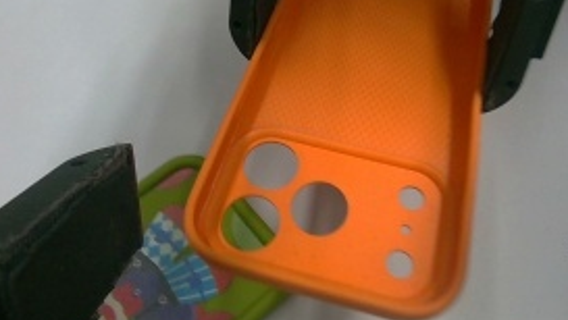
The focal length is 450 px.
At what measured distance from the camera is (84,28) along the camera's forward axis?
245 millimetres

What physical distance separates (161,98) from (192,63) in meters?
0.025

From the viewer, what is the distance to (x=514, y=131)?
21.1 centimetres

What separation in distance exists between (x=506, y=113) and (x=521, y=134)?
0.041 ft

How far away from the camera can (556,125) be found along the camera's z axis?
0.211 meters

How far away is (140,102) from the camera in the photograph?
225 mm

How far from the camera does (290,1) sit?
0.164 m

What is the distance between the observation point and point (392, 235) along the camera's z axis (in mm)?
129

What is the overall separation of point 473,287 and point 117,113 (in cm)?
17.9

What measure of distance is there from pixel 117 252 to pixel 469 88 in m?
0.117

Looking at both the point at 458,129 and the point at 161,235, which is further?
the point at 161,235

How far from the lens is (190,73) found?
0.756ft

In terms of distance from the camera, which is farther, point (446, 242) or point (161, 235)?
point (161, 235)

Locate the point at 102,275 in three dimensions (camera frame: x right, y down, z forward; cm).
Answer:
(-3.0, 1.9, 8.0)

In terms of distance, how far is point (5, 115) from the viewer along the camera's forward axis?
22.5 centimetres

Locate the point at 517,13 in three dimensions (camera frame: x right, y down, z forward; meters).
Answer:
(0.067, -0.042, 0.123)

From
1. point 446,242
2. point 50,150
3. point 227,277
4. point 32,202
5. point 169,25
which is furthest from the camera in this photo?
point 169,25

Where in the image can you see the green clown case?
[173, 312]
